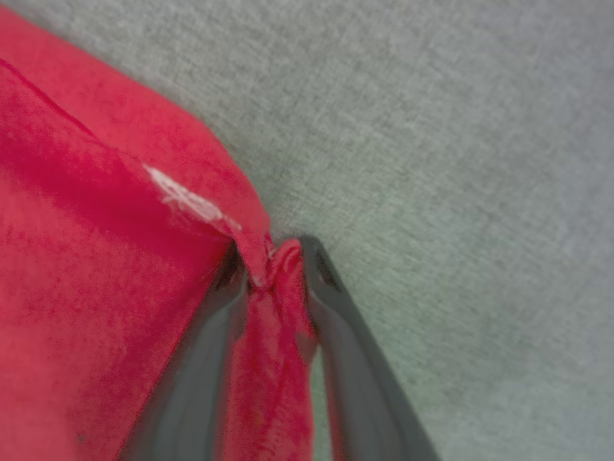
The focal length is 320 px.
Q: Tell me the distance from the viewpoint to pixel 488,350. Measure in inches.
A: Pixel 488,350 has a depth from the camera of 4.0 inches.
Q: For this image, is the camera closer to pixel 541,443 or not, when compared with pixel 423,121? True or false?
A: False.
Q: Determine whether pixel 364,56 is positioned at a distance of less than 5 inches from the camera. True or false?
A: True.
